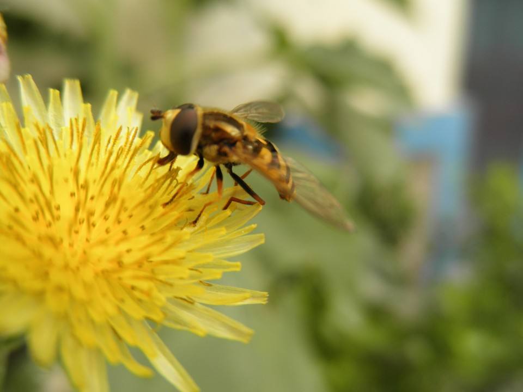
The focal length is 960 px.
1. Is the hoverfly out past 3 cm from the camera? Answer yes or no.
yes
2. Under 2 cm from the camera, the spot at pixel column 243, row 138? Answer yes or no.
no
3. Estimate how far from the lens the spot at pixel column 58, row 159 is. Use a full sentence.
The camera sees the spot at pixel column 58, row 159 at a depth of 5.1 cm.
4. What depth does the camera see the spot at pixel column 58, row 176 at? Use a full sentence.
The depth of the spot at pixel column 58, row 176 is 5.1 cm.
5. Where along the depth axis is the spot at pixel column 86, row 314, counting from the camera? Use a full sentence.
The camera is separated from the spot at pixel column 86, row 314 by 4.6 cm.
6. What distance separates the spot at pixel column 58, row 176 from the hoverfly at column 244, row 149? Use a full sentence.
The direct distance between the spot at pixel column 58, row 176 and the hoverfly at column 244, row 149 works out to 1.0 cm.
